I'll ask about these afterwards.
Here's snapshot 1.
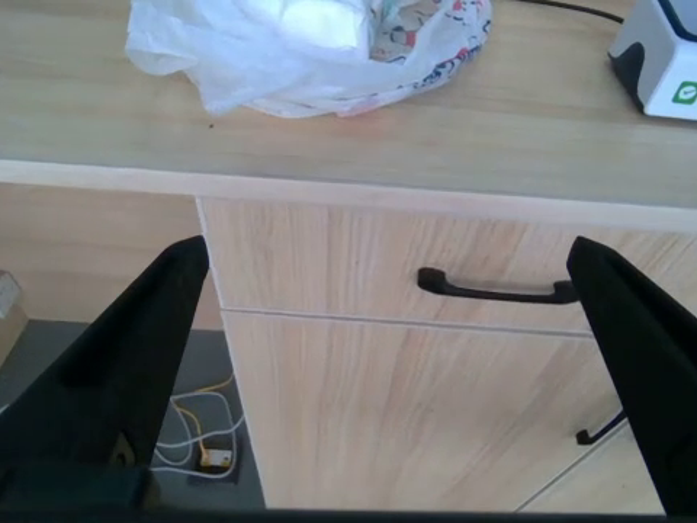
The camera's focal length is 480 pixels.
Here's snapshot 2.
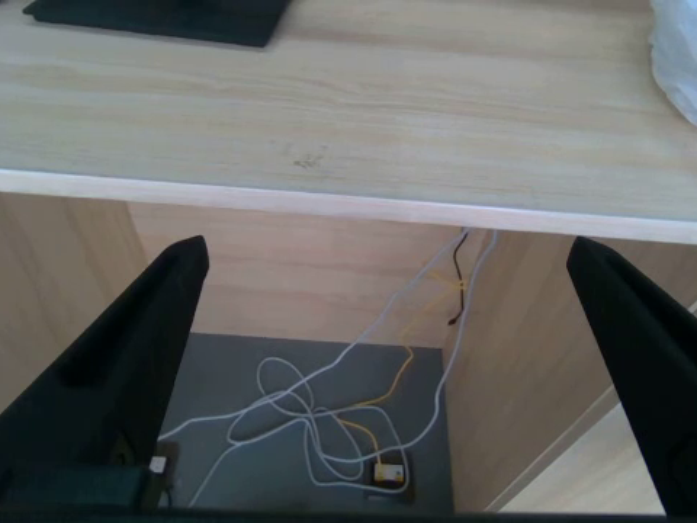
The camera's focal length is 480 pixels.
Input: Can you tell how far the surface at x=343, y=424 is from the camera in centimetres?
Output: 113.9cm
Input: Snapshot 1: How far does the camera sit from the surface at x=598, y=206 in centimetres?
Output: 29.8cm
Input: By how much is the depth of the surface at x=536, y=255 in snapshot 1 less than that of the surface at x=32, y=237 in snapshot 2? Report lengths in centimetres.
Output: 32.0cm
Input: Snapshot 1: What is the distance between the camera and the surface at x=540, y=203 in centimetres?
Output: 29.7cm
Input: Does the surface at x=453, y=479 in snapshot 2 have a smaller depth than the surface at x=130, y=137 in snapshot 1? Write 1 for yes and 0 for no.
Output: 0
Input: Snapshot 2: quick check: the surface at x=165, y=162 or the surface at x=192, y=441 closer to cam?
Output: the surface at x=165, y=162
